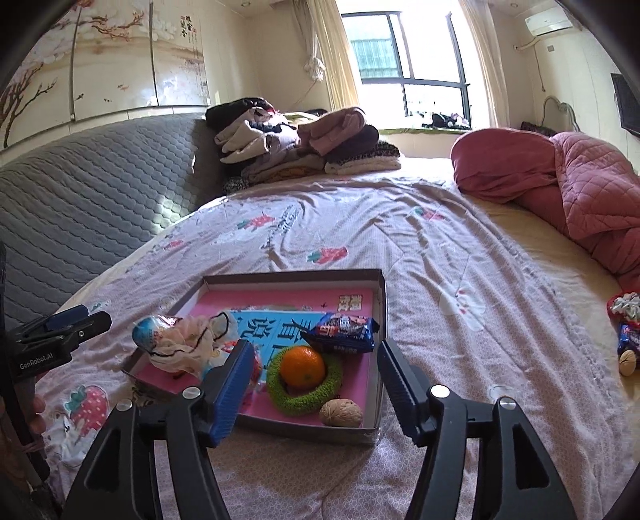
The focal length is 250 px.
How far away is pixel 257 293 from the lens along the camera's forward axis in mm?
381

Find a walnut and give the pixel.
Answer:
(343, 413)

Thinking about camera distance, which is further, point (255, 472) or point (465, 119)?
point (465, 119)

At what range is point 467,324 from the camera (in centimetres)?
24.4

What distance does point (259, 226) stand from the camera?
628 mm

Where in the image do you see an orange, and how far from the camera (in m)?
(301, 367), 0.207 m

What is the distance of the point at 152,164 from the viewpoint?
2.761 feet

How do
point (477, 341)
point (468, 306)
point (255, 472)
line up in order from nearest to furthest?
point (255, 472)
point (477, 341)
point (468, 306)

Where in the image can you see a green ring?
(331, 394)

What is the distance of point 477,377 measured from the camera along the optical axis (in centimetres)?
18.1

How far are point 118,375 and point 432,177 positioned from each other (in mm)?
1127

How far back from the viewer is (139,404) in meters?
0.211

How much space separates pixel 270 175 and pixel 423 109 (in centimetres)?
274.2

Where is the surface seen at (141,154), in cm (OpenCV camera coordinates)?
(-78.1, -55.6, 77.3)

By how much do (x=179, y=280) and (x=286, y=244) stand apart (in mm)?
245

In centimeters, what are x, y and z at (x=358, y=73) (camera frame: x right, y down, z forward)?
(41.8, -213.7, 183.8)

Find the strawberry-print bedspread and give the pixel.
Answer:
(439, 248)

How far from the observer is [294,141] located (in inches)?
50.61

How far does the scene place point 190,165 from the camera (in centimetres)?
107.2

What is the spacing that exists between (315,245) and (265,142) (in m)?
0.978

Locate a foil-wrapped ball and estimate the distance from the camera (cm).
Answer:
(148,332), 24.4 cm

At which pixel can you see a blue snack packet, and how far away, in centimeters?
(344, 329), 22.7 centimeters
